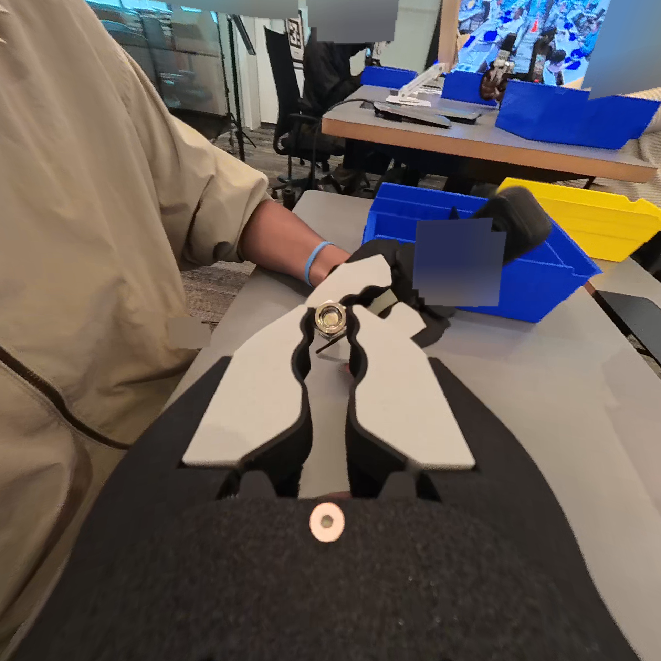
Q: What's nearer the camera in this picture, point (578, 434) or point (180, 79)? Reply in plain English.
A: Point (578, 434) is closest.
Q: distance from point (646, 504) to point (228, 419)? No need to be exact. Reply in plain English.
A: Just about 39 centimetres.
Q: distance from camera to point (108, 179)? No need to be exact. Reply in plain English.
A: 27 centimetres from the camera.
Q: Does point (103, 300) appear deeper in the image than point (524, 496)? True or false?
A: True
